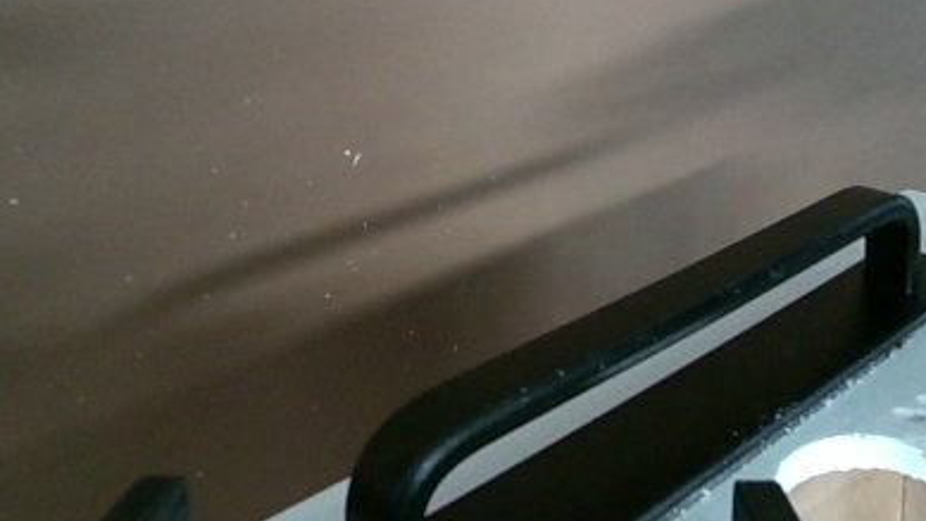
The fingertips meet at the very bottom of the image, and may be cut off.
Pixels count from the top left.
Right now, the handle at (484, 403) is 0.02 m from the gripper tips.
